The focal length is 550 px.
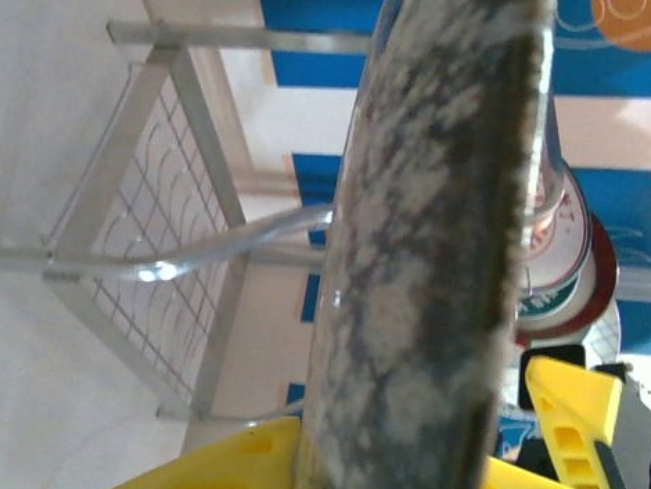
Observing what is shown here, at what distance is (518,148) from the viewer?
4.8cm

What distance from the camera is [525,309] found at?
0.476m

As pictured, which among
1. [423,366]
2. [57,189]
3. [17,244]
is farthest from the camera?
[57,189]

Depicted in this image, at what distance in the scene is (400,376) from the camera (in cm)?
5.0

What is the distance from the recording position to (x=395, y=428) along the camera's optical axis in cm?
5.0

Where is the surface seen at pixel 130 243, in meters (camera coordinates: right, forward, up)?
(-0.191, 0.536, 0.001)

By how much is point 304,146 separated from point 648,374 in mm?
659

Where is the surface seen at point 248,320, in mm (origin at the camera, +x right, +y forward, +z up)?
(-137, 978, -136)

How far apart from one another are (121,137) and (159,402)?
1.254 feet

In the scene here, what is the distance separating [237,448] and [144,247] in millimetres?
514

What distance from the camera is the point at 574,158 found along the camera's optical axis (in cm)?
72.3

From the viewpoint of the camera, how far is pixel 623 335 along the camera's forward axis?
2.965 ft

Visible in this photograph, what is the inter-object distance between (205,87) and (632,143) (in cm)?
54.7

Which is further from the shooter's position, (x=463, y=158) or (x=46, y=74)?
(x=46, y=74)

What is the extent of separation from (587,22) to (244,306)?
0.695 metres

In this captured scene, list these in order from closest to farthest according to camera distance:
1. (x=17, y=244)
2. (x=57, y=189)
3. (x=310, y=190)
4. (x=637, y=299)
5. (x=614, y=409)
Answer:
(x=614, y=409) → (x=17, y=244) → (x=57, y=189) → (x=310, y=190) → (x=637, y=299)

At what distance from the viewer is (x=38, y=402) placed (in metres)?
0.462

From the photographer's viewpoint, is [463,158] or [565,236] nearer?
[463,158]

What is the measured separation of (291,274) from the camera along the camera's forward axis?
1.015m

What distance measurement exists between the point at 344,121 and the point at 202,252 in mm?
405

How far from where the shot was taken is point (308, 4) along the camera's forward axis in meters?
0.580

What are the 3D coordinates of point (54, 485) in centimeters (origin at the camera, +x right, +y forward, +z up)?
(-24.7, 49.3, -22.0)

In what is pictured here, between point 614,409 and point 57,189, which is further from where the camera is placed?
point 57,189
